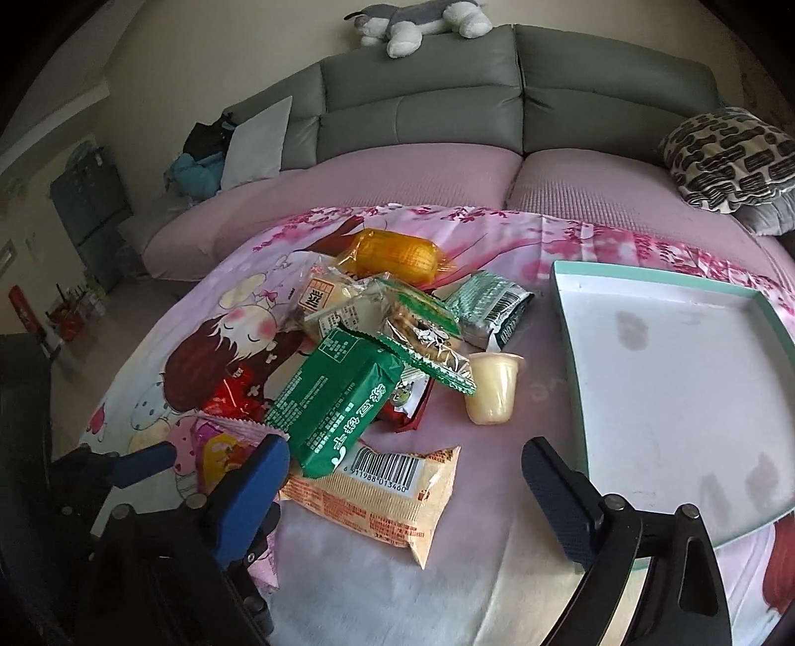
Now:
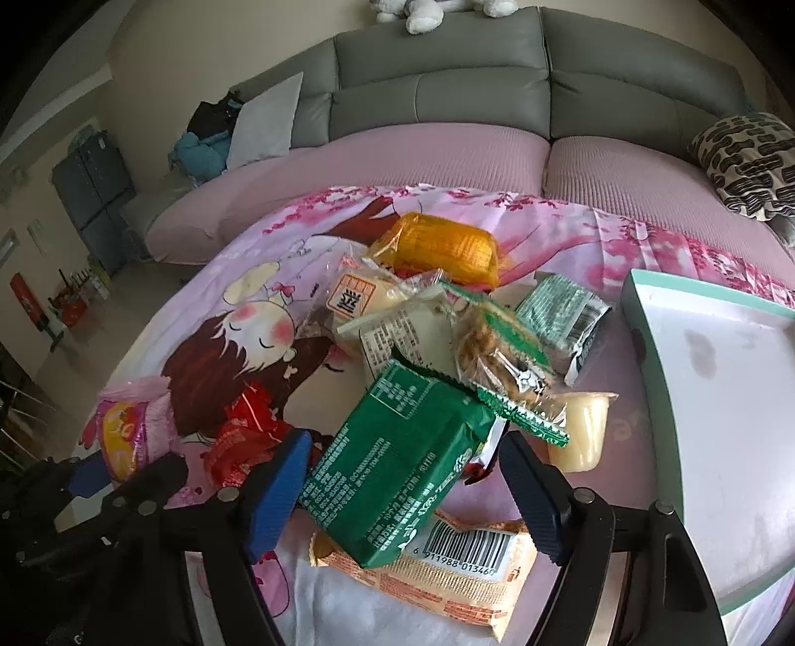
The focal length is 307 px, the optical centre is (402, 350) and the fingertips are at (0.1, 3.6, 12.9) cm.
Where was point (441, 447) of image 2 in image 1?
[359, 379]
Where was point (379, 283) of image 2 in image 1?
[337, 284]
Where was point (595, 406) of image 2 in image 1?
[501, 366]
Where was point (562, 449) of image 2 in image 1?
[470, 398]
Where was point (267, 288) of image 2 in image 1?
[255, 295]
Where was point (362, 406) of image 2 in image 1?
[312, 357]
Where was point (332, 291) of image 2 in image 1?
[302, 292]
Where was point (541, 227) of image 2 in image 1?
[488, 234]
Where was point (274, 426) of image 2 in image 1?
[247, 402]
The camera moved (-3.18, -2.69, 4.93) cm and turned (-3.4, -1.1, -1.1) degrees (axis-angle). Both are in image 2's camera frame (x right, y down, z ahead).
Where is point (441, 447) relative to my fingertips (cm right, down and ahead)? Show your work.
In image 1: (359, 379)
Lens distortion: small
With the camera's turn undone = (359, 379) rotated by (3.4, 1.1, 1.1) degrees = (365, 360)
Parallax in y = 360 − 447 = -87 px
Pixels from centre = 360 − 350 = 10 px
Depth = (focal length × move down − pixels from centre × move ahead) ÷ parallax = (307 × (-2.69) − 10 × 4.93) ÷ (-87) = (-825.83 − 49.3) ÷ (-87) = -875.13 ÷ (-87) = 10.1 cm
Right of the camera = (x − centre x) × depth ÷ focal length = (441 − 402) × 10.1 ÷ 307 = 1.3 cm
Down from the camera = (y − centre y) × depth ÷ focal length = (447 − 350) × 10.1 ÷ 307 = 3.2 cm
From the fingertips = (right, down, depth) − fingertips = (1.3, 3.2, 10.1) − (0.1, 3.6, 12.9) = (1.2, -0.4, -2.8) cm
Between the fingers? maybe
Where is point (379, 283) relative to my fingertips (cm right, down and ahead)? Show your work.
In image 1: (337, 284)
Lens distortion: too large to triangulate
Depth by eye ≈ 18.6 cm
Right of the camera = (x − centre x) × depth ÷ focal length = (379 − 402) × 18.6 ÷ 307 = -1.4 cm
Down from the camera = (y − centre y) × depth ÷ focal length = (283 − 350) × 18.6 ÷ 307 = -4.1 cm
From the fingertips = (right, down, depth) − fingertips = (-1.4, -4.1, 18.6) − (0.1, 3.6, 12.9) = (-1.5, -7.7, 5.7) cm
Between the fingers? no
